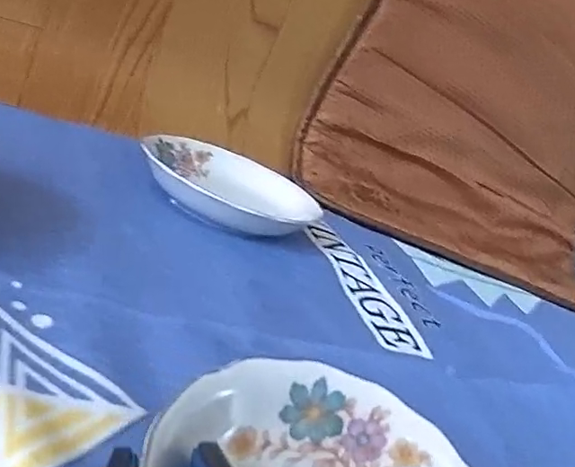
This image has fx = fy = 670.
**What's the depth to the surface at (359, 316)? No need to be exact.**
355 mm

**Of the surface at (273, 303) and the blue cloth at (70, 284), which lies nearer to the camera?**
The blue cloth at (70, 284)

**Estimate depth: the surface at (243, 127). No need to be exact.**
543 mm

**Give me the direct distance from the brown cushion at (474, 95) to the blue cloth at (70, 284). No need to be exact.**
439 mm

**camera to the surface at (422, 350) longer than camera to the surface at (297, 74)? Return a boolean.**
False

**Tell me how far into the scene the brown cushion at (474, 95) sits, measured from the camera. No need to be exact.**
580 mm

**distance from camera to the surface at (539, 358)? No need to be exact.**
412 mm

